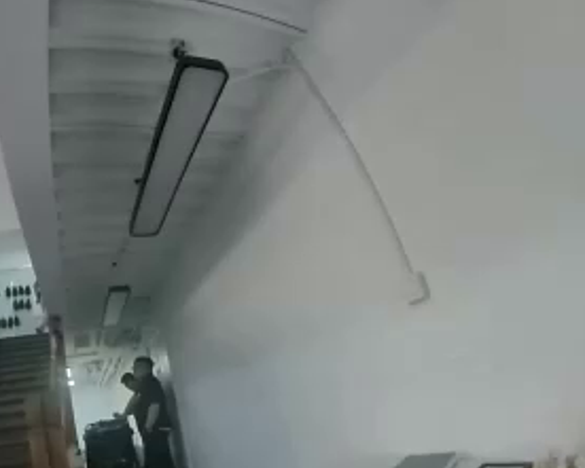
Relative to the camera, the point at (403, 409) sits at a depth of 3.8 ft.
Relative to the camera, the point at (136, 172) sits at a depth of 6.5 ft.
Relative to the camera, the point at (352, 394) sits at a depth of 4.4 ft.
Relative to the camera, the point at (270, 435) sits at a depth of 5.8 ft.
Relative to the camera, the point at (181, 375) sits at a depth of 10.0 ft.
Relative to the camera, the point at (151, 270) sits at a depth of 10.3 ft.
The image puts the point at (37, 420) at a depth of 2.9 ft.
